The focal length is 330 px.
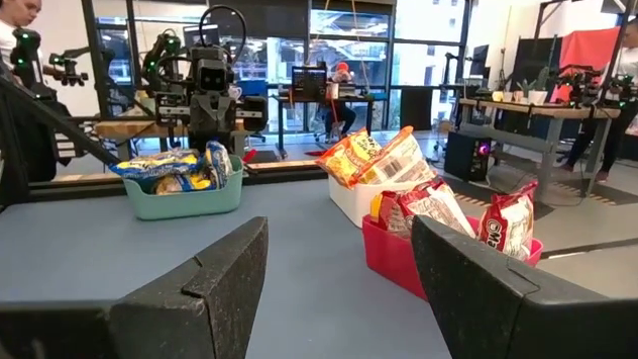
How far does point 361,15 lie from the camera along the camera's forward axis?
4259 millimetres

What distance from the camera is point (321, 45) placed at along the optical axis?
13.699 ft

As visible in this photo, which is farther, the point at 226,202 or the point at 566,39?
the point at 566,39

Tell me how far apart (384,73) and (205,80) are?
14.057ft

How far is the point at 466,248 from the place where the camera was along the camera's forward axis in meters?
0.084

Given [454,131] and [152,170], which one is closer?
[152,170]

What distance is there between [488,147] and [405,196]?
3.567 meters

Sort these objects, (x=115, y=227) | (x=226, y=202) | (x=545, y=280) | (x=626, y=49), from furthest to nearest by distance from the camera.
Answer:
(x=626, y=49) → (x=226, y=202) → (x=115, y=227) → (x=545, y=280)

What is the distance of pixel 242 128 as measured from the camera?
621 millimetres

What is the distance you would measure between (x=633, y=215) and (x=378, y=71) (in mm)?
3068

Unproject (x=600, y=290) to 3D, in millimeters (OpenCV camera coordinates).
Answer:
(1532, 605, 1804)

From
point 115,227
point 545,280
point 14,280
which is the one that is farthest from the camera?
point 115,227

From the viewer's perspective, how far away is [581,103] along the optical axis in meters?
2.986

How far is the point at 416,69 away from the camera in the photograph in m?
4.576

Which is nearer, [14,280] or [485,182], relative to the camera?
[14,280]

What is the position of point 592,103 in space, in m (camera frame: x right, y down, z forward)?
(2.428, -0.673, 2.933)

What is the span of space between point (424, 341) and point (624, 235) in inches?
119.32

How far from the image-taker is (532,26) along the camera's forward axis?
381.9 cm

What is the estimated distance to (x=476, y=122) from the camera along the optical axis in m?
3.673

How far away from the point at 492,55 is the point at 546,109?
1.561 m

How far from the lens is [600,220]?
8.761 ft

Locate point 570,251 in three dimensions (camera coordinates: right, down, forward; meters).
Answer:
(1.666, 0.474, 2.187)

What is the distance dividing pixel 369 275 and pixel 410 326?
0.297ft
